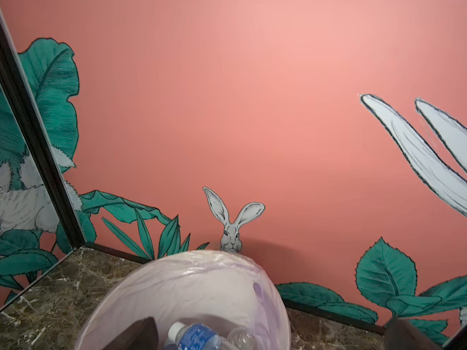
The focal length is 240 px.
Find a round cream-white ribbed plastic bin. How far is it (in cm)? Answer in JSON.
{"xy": [207, 287], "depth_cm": 45.1}
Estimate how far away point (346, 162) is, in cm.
50.2
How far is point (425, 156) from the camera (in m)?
0.461
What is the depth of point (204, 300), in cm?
46.7
